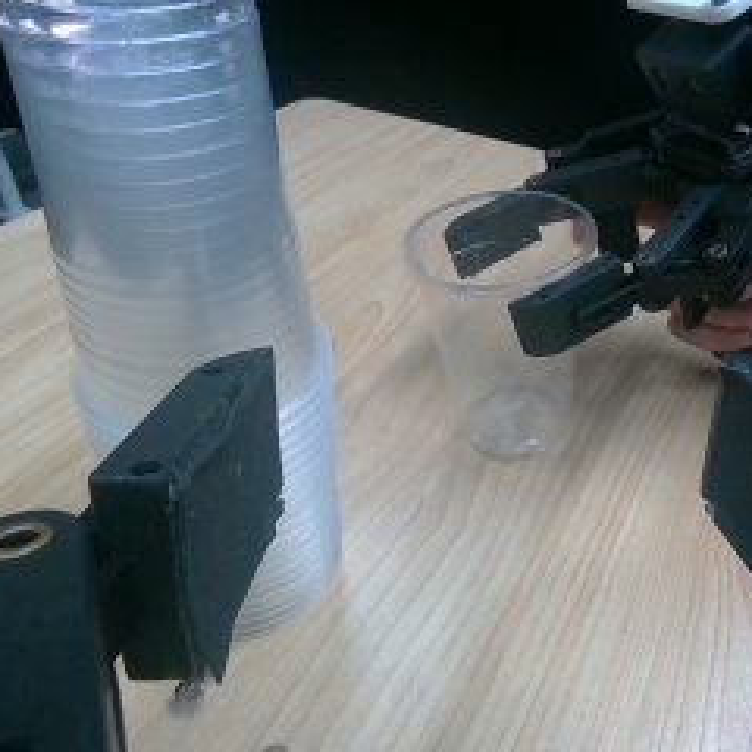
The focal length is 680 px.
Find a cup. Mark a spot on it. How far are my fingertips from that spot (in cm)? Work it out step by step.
Where the fingertips would meet: pixel (494, 415), depth: about 11.2 cm
Cup: pixel (499, 242), depth: about 28.1 cm
Forward = object depth - fingertip depth = 28.1 - 11.2 = 16.9 cm
Right of the fingertips: about 1.8 cm
Down from the fingertips: about -6.1 cm
Straight-line distance = sqrt(forward^2 + right^2 + down^2) = sqrt(16.9^2 + 1.8^2 + (-6.1)^2) = 18.1 cm
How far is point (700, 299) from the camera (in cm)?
25.3
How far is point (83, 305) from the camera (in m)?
0.16
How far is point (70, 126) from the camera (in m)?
0.13
